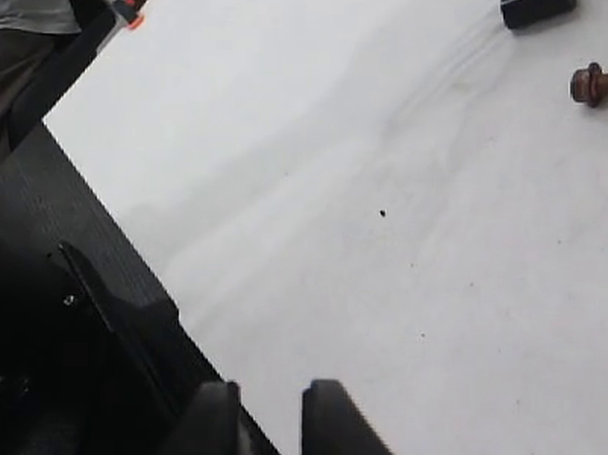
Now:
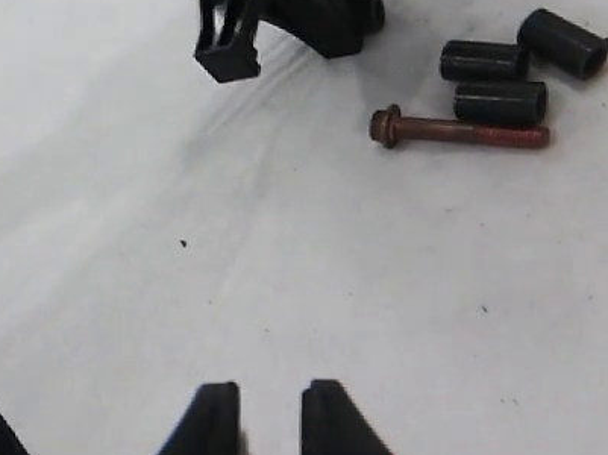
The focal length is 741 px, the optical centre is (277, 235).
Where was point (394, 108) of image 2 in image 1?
[595, 66]
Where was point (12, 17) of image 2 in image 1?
[216, 53]
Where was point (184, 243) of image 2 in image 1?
[383, 213]
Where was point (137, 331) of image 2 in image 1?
[340, 294]
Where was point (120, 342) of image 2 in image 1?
[324, 304]
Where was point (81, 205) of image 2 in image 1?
[282, 194]
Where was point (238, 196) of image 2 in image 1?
[436, 168]
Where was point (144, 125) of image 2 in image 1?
[340, 120]
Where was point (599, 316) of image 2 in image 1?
out of view
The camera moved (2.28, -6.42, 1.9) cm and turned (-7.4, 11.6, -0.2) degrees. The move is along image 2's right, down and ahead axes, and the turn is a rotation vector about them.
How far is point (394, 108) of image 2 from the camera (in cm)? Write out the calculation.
Match in image 1: (595, 66)
Lens distortion: small
With the camera's turn undone = (595, 66) rotated by (7.4, -11.6, 0.2) degrees = (438, -23)
Parallax in y = -23 - 108 = -131 px
Pixels from centre = -23 - 235 = -258 px
Depth = (focal length * move down - pixels from centre * move ahead) / parallax = (741 * (-6.42) - (-258) * 1.9) / (-131) = (-4757.22 - (-490.2)) / (-131) = -4267.02 / (-131) = 32.6 cm
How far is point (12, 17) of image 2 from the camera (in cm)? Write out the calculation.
Match in image 1: (216, 53)
Lens distortion: small
With the camera's turn undone = (216, 53) rotated by (7.4, -11.6, 0.2) degrees = (55, -63)
Parallax in y = -63 - 17 = -80 px
Pixels from centre = -63 - 235 = -298 px
Depth = (focal length * move down - pixels from centre * move ahead) / parallax = (741 * (-6.42) - (-298) * 1.9) / (-80) = (-4757.22 - (-566.2)) / (-80) = -4191.02 / (-80) = 52.4 cm
